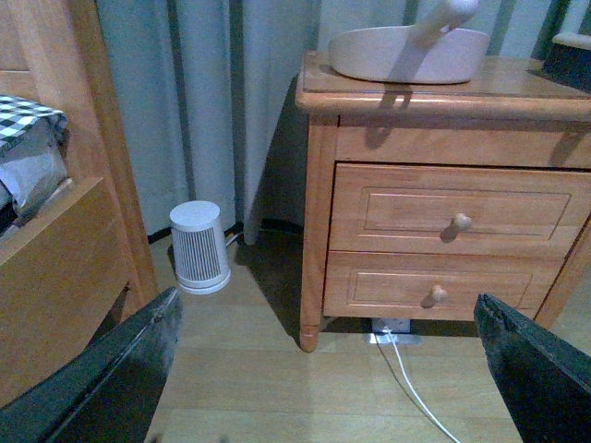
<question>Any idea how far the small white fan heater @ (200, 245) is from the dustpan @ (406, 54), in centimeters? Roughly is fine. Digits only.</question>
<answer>56</answer>
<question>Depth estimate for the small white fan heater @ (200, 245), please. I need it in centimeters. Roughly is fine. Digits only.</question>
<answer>81</answer>
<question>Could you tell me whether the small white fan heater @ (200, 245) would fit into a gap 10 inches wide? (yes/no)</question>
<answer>yes</answer>
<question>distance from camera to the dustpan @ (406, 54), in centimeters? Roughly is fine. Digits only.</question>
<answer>45</answer>
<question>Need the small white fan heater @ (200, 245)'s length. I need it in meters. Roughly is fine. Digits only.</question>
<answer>0.22</answer>
